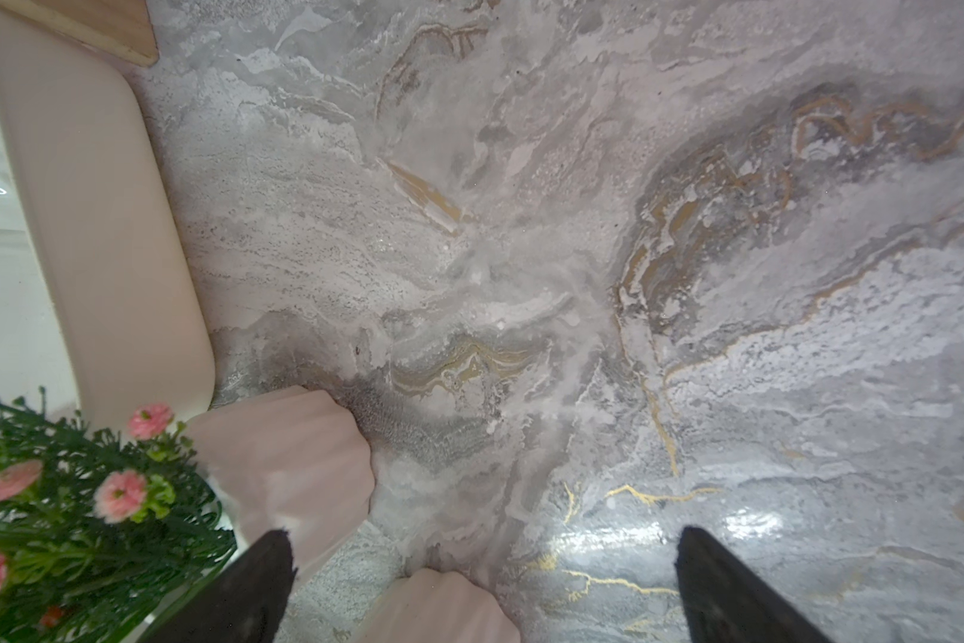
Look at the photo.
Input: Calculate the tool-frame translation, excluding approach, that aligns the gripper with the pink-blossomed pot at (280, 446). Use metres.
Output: 0.09 metres left / 0.04 metres down
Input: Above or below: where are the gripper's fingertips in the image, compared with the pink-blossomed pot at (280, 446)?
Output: Below
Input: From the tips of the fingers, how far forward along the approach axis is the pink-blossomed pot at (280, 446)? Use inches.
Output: About 3 inches
